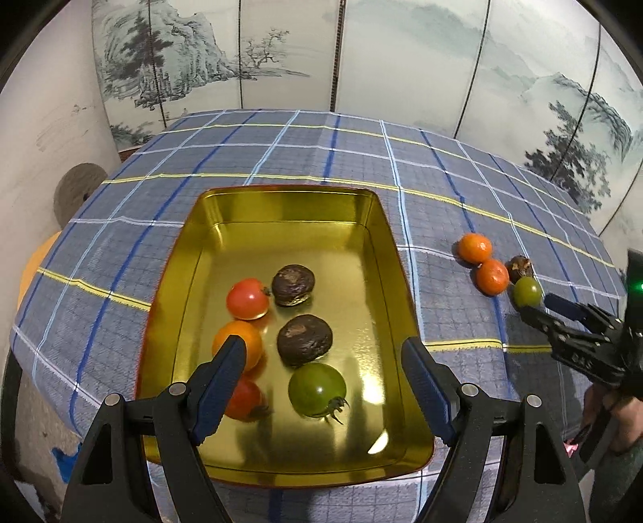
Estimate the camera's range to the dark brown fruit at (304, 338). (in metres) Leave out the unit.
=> 0.158
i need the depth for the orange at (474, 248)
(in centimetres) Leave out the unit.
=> 22.5
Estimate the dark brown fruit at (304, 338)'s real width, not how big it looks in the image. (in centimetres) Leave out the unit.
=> 3.8
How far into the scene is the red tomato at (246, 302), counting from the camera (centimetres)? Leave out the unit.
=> 17.5
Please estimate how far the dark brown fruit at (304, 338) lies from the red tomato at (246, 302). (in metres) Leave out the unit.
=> 0.052
